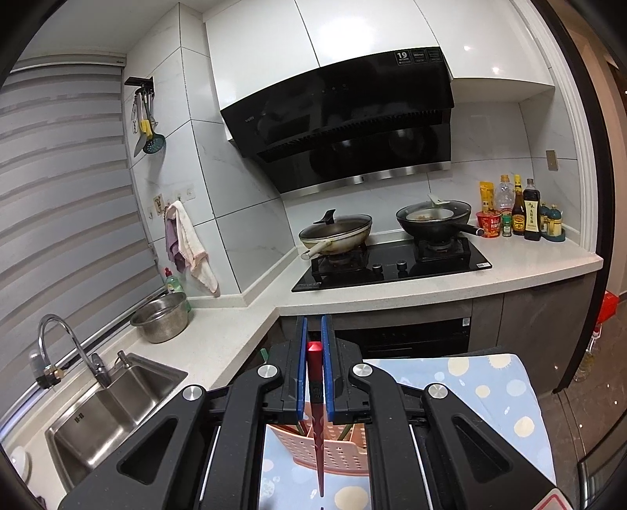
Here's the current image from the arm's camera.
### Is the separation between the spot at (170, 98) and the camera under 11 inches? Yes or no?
no

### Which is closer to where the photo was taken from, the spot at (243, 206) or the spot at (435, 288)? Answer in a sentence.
The spot at (435, 288) is the nearer one.

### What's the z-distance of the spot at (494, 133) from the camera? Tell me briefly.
Looks like 33.6 inches.

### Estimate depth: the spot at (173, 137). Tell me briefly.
29.1 inches, roughly.

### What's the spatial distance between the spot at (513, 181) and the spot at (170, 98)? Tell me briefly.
Around 62.1 inches.

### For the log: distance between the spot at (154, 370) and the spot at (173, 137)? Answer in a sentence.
My estimate is 33.4 inches.

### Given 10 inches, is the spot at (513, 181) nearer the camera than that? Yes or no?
no

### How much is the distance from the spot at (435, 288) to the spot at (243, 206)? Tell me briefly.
About 31.7 inches.

